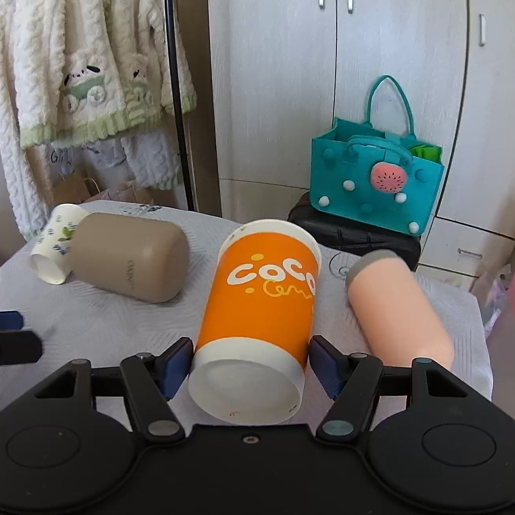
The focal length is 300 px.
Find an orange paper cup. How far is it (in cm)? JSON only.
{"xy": [247, 378], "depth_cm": 11.4}
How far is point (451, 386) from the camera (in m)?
0.07
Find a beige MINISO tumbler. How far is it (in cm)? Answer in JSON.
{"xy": [139, 258], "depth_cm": 23.2}
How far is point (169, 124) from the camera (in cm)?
86.9
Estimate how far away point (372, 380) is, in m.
0.08
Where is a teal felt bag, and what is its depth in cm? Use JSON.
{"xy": [370, 176], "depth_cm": 57.6}
